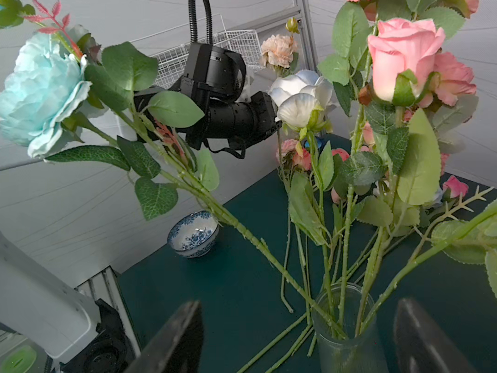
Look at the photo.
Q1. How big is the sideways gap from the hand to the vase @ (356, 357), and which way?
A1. Right 0.062 m.

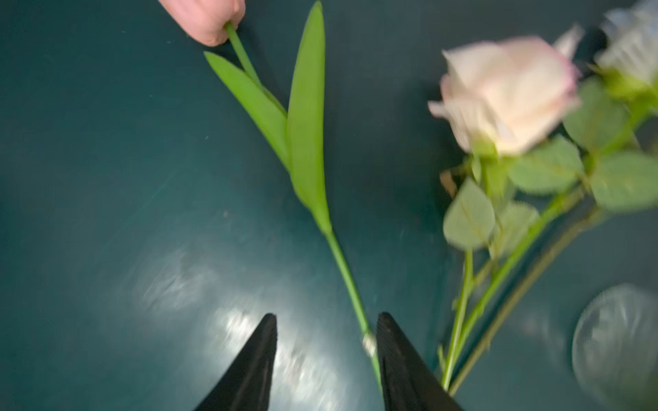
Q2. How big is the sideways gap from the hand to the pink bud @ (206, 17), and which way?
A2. Left 0.057 m.

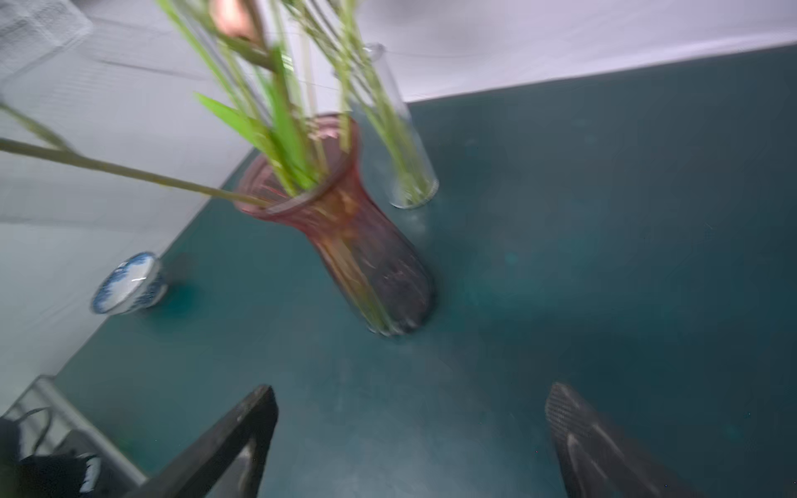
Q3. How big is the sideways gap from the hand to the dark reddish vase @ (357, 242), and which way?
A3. Left 0.043 m.

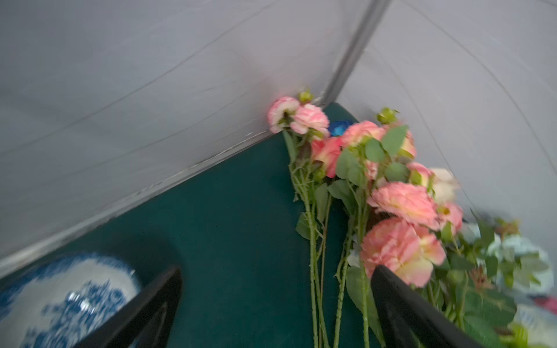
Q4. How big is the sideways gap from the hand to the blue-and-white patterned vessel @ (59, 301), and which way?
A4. Left 0.196 m.

